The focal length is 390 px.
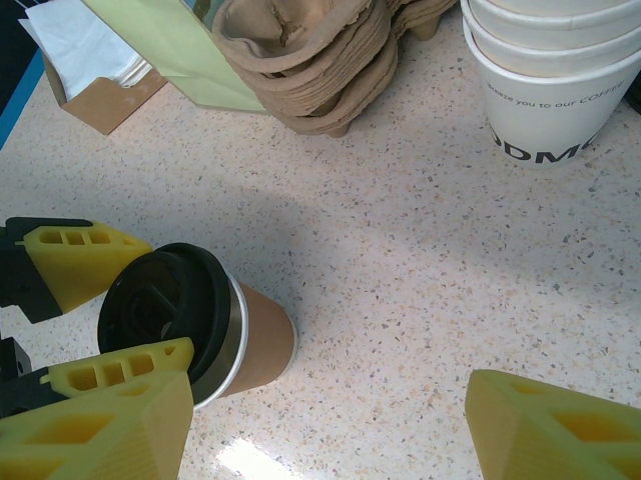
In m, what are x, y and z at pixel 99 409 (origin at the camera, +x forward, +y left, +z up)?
(0.071, 0.040, -0.030)

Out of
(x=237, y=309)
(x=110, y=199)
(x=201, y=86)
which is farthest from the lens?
(x=110, y=199)

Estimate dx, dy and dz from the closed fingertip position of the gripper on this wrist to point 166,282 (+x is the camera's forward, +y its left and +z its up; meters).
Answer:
(0.120, 0.086, 0.014)

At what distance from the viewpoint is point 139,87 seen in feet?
1.442

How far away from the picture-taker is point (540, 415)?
6.7 cm

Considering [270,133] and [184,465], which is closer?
[184,465]

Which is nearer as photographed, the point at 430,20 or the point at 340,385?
the point at 340,385

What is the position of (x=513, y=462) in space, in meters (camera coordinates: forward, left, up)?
(0.072, -0.036, -0.041)

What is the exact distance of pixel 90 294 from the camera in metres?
0.231

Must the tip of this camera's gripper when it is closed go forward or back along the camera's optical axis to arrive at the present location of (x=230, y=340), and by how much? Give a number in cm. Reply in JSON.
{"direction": "forward", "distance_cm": 11.2}

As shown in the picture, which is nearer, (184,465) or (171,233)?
(184,465)

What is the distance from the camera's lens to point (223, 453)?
0.292 metres

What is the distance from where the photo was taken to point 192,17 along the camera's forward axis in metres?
0.270

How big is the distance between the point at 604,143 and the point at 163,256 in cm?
28.2

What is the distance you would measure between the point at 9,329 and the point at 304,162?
386 mm

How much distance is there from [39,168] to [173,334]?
454 millimetres

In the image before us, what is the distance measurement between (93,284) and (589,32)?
26.6cm

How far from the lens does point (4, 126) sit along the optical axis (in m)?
0.592

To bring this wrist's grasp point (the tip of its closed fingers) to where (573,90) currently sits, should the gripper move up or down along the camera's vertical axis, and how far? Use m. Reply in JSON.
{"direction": "up", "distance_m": 0.103}

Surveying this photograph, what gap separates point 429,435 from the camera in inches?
9.56

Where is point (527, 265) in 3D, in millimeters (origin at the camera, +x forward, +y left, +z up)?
(250, -132, -14)

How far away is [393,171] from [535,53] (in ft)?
0.507

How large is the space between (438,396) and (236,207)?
228mm

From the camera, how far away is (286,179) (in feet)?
1.131

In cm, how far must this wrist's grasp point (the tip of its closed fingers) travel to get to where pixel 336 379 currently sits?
19.3

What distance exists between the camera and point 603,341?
222 millimetres

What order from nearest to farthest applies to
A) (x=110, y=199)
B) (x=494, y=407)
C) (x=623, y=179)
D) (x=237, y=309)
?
(x=494, y=407), (x=237, y=309), (x=623, y=179), (x=110, y=199)
